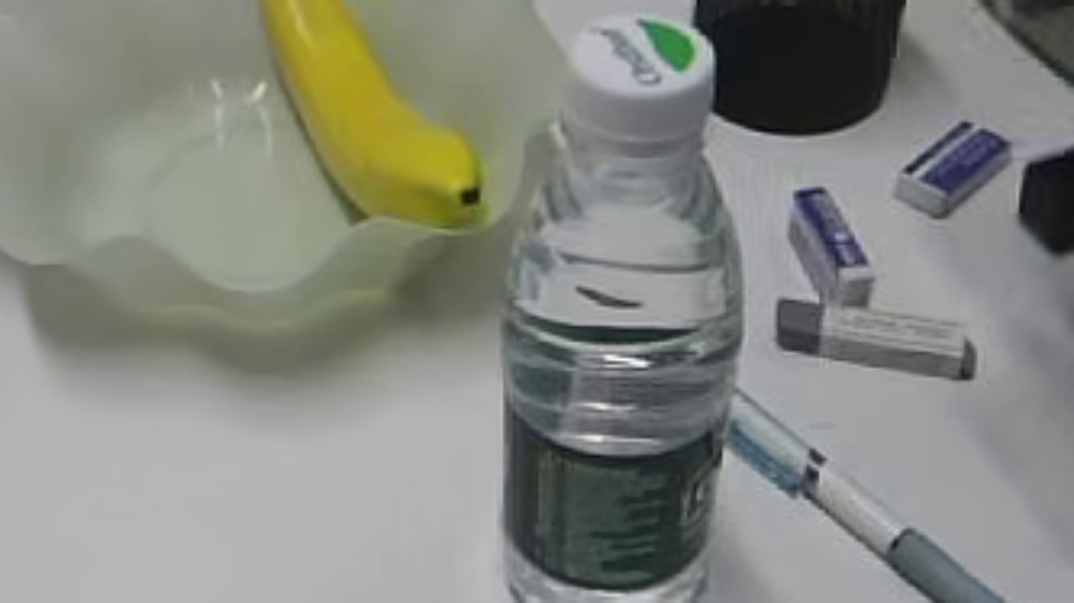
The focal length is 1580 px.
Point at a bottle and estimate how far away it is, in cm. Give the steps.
Pixel: (620, 314)
Edges: (504, 328), (740, 328)
Size in the image = 740 - 504 = 236 px
Real size ~ 5.4 cm
Distance from the camera = focal length * real size / size in the image = 1580 * 5.4 / 236 = 36.2 cm
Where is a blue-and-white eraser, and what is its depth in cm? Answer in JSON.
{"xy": [965, 159], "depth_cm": 56.9}
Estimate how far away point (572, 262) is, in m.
0.35
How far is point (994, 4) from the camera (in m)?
0.66
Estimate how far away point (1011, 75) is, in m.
0.63
